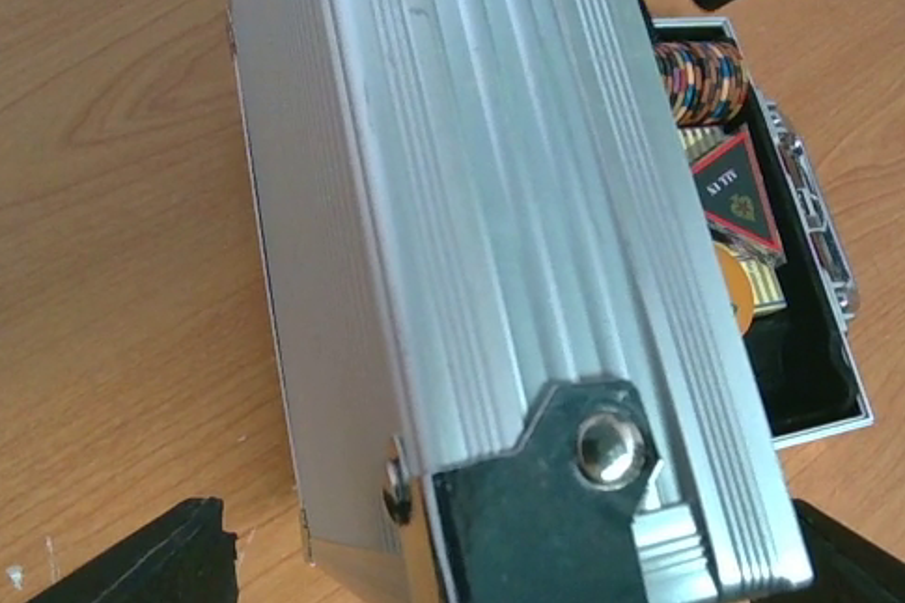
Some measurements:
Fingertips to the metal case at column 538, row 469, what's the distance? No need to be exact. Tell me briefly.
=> 43mm from the fingertips.
